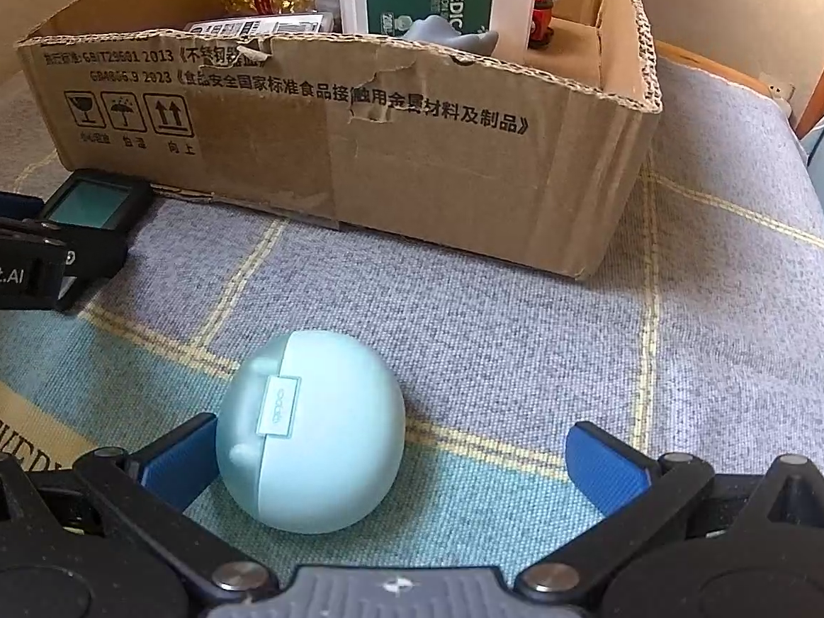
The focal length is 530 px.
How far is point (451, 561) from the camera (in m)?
0.130
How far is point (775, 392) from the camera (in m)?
0.159
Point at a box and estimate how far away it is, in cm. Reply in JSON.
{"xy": [345, 149], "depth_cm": 16.5}
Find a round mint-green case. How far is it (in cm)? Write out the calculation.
Pixel: (309, 432)
Edges: (217, 425), (405, 439)
Size in the image = √((405 − 217)² + (439 − 425)²) = 189 px
Actual size ≈ 5.0 cm
Depth = focal length × actual size / size in the image = 530 × 5.0 / 189 = 14.0 cm
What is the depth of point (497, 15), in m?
0.202
